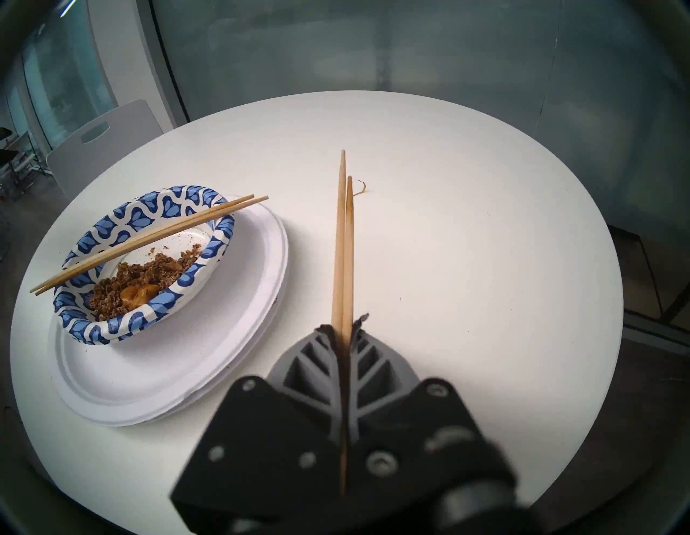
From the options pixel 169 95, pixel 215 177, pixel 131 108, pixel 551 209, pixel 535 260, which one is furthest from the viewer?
pixel 169 95

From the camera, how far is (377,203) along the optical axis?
12.34 inches

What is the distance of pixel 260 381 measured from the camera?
0.079 meters

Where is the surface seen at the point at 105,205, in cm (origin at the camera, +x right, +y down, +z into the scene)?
(-40.8, -9.6, 39.2)

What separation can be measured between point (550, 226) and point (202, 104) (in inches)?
51.83

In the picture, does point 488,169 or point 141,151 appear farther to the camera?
point 141,151

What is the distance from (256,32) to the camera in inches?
29.20

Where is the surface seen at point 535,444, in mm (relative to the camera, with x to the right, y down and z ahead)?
(122, 116, 135)

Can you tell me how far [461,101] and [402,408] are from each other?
0.823 metres

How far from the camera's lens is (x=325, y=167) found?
1.270 ft

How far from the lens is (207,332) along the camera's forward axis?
0.198 m

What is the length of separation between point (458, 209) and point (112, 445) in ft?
1.288

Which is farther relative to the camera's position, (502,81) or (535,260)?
(502,81)

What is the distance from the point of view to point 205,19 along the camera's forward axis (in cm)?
74.4

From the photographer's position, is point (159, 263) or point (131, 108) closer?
point (159, 263)

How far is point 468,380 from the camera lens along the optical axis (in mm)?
170

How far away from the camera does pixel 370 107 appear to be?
55.8 centimetres

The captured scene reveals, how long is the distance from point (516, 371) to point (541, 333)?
4.2 centimetres

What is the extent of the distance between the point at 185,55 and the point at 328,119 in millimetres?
876

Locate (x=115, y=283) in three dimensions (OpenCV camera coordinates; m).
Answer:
(-0.209, 0.021, 0.215)

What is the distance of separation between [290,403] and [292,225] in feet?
0.812

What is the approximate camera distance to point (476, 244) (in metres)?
0.255

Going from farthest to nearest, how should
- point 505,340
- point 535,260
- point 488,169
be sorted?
point 488,169 > point 535,260 > point 505,340
